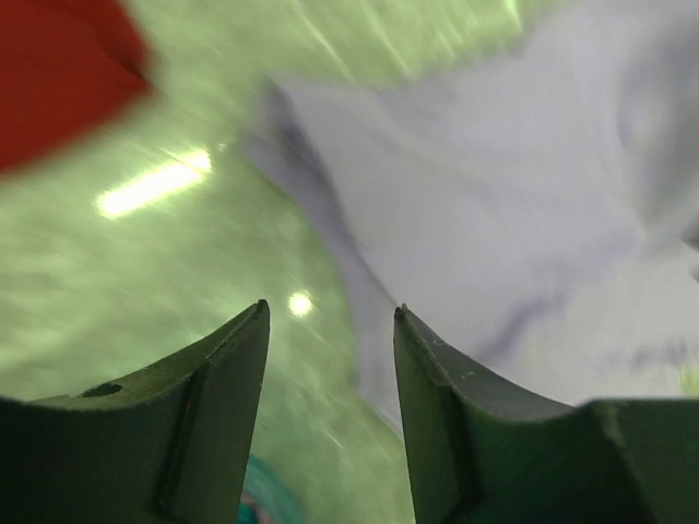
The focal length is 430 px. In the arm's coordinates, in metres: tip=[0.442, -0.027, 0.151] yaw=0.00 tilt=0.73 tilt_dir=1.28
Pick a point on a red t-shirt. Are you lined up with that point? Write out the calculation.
Red t-shirt: pixel (55, 66)
Where the gripper would land if it went straight down: (288, 252)
Gap right in the picture: about -0.115 m
Gap up in the picture: about 0.101 m
Picture right, in the arm's axes = (cos(yaw), sin(yaw)) = (cos(0.00), sin(0.00)) = (1.000, 0.000)
Picture up, in the arm's axes = (-sin(yaw), cos(yaw)) = (0.000, 1.000)
Move = gap right * picture right + gap up * picture up = -0.115 * (1.000, 0.000) + 0.101 * (0.000, 1.000) = (-0.115, 0.101) m
Goal = tip + move = (0.442, -0.027) + (-0.115, 0.101) = (0.327, 0.074) m
Length of the move = sqrt((-0.115)^2 + 0.101^2) = 0.153 m
Lined up (within 0.02 m)? 0.153 >= 0.02, so no
